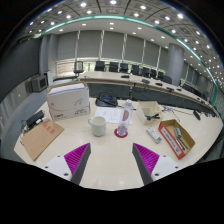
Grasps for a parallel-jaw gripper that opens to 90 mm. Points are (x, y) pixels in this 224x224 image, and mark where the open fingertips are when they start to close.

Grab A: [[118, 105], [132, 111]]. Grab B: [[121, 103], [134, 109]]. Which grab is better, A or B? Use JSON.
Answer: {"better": "B", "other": "slips"}

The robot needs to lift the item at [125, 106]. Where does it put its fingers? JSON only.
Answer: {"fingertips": [[119, 105], [135, 107]]}

